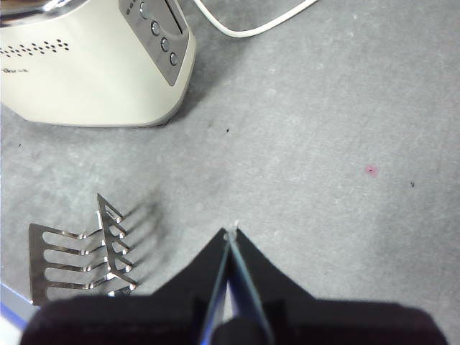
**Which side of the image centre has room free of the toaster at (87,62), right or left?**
right

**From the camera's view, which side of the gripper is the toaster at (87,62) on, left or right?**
left

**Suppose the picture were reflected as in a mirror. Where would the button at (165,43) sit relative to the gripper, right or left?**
right

